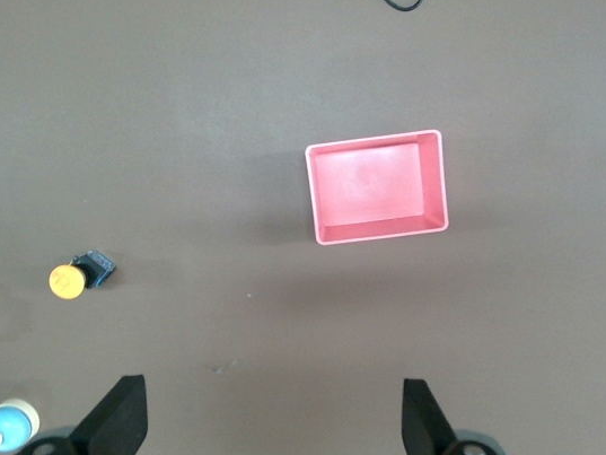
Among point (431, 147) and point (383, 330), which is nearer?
point (431, 147)

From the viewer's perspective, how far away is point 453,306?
0.554 m

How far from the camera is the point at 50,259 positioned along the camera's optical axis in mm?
560

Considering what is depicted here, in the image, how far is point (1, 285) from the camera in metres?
0.567

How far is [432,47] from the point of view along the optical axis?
0.509m

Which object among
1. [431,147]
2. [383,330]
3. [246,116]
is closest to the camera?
[431,147]

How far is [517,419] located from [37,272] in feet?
2.165

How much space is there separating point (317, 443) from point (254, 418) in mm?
92

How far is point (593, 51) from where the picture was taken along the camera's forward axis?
50.4cm

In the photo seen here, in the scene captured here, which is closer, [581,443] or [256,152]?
[256,152]

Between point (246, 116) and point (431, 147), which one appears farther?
point (246, 116)

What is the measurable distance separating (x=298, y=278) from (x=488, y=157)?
276 millimetres

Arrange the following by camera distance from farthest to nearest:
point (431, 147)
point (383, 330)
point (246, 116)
1. point (383, 330)
2. point (246, 116)
3. point (431, 147)

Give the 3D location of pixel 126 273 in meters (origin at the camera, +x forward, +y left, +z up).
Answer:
(0.560, 0.226, -0.059)

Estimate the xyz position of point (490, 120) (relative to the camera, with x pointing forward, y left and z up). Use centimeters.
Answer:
(52.0, -22.5, 12.9)

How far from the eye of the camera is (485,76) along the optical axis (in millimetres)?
512

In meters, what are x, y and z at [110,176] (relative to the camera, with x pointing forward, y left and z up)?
(0.543, 0.239, 0.063)

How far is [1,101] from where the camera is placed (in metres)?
0.532

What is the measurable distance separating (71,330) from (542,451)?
2.133 feet

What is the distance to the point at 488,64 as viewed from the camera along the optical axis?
510 millimetres

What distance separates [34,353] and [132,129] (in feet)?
1.079

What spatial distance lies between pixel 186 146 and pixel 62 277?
20.5cm

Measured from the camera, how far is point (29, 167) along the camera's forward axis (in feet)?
1.783
